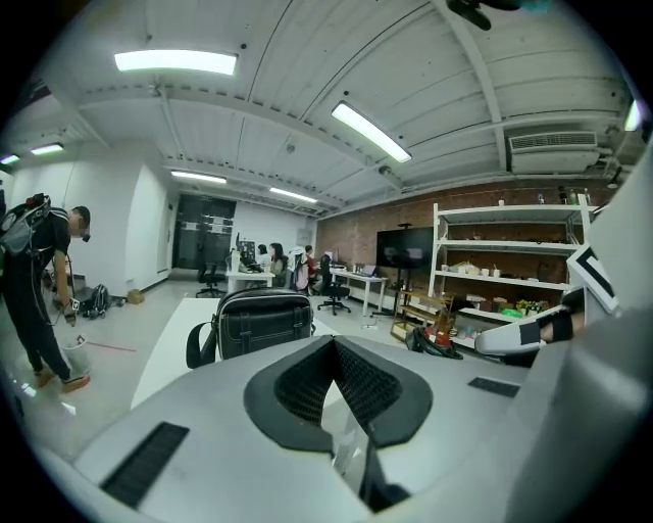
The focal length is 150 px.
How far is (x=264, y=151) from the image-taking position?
7.553ft

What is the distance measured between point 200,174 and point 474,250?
16.068ft

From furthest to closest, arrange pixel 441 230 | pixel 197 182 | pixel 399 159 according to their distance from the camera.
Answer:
pixel 197 182
pixel 441 230
pixel 399 159

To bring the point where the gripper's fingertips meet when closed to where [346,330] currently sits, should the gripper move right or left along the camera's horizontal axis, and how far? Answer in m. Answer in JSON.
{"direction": "right", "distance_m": 0.225}

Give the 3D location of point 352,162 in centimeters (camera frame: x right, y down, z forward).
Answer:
(40.3, -182.0, 252.2)

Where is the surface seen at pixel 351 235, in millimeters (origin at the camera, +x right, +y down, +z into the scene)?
(585, -767, 4213)

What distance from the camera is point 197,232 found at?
11.513 feet

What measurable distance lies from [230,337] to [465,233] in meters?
2.95

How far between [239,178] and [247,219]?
153.1cm

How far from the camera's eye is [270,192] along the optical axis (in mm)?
3966

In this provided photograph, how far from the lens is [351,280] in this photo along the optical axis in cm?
397.5

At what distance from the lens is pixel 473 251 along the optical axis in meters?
1.85

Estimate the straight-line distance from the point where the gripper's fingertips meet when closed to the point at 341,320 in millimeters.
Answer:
2552

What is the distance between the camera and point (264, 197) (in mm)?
4325

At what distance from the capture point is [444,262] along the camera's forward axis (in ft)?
7.19

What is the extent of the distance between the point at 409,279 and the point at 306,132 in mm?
2727

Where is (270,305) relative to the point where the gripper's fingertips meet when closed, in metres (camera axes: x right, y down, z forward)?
(-0.149, 0.048, 0.241)

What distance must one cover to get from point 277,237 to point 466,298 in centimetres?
488.9

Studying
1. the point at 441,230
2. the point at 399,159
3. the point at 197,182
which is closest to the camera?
the point at 399,159

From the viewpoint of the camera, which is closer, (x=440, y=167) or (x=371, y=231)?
(x=440, y=167)

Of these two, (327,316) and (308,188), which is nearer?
(327,316)

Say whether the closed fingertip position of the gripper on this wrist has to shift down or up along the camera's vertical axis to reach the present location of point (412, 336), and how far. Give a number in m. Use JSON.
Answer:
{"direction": "down", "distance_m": 0.653}

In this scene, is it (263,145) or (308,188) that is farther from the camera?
(308,188)

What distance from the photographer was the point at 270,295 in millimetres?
351

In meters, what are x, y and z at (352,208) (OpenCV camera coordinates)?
(0.613, -1.499, 4.125)

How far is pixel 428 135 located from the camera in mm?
1514

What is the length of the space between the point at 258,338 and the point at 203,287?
12.881 feet
